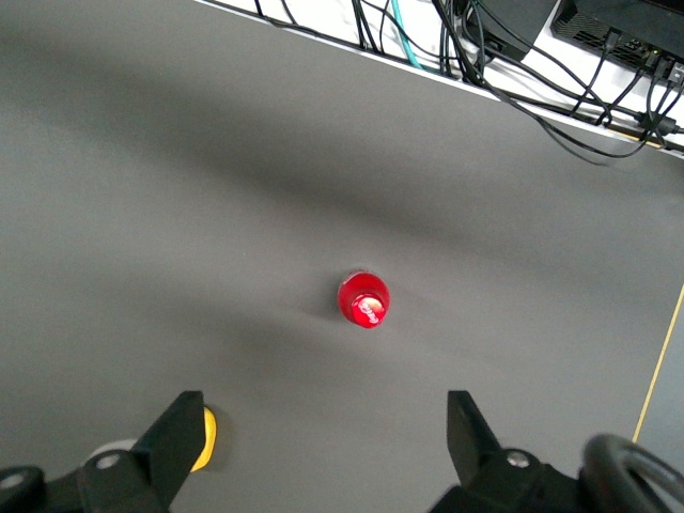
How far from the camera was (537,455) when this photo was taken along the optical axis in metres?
0.519

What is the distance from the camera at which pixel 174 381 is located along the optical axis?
1.666 feet

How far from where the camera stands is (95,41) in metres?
0.495

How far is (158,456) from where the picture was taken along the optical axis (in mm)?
108

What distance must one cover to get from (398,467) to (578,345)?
27.5 cm

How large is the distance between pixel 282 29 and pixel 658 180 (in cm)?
50.6

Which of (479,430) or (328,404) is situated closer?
(479,430)

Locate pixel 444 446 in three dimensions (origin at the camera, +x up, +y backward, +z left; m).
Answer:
(-0.239, -0.516, -0.122)

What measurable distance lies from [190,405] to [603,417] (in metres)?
0.565

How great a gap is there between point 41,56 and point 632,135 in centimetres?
73.5

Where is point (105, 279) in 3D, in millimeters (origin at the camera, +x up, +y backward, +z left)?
(-28, -503, 297)

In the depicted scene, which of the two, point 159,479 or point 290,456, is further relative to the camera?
point 290,456

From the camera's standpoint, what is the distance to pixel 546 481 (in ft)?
0.297

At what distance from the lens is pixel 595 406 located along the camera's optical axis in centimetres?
51.9

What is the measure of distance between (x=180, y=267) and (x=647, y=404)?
24.18 inches

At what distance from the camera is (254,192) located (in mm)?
503

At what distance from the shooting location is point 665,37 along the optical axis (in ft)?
1.540

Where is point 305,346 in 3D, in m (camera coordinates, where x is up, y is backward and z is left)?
(-0.111, -0.510, 0.052)

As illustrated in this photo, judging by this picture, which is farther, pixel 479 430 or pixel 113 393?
pixel 113 393

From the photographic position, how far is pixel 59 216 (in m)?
0.500

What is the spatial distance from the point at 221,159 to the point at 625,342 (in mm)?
556
